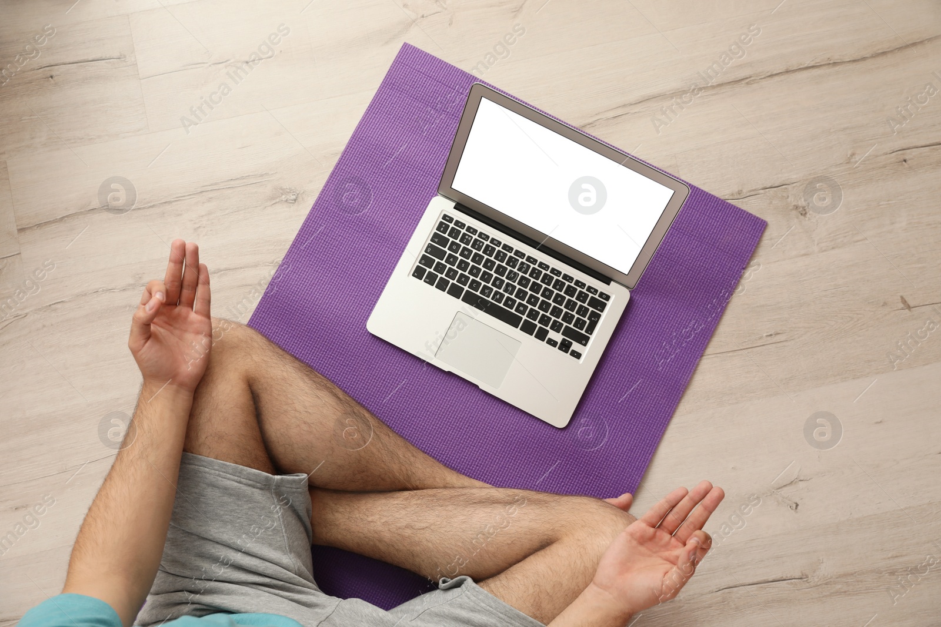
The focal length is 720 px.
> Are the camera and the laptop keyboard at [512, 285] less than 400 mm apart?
no
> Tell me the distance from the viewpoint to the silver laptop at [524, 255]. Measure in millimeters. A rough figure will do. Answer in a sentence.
From the lens, the silver laptop at [524, 255] is about 973 mm away.
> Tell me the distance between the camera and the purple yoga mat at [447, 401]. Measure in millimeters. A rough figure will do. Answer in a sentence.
The photo places the purple yoga mat at [447, 401] at a depth of 1014 mm.
